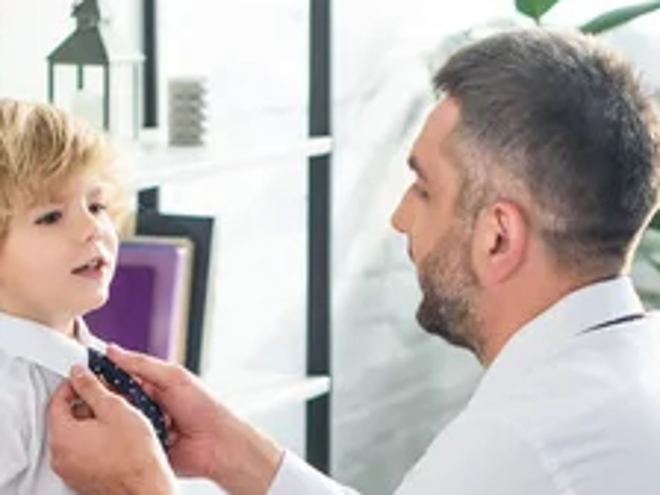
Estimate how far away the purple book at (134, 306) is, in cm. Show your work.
Edges: (144, 236), (145, 354)
Real size ≈ 14.5 cm
Size in the image = √((145 - 144)² + (354 - 236)²) = 118 px
Focal length ≈ 2550 px
Distance from the camera = focal length · real size / size in the image = 2550 · 14.5 / 118 = 313.3 cm
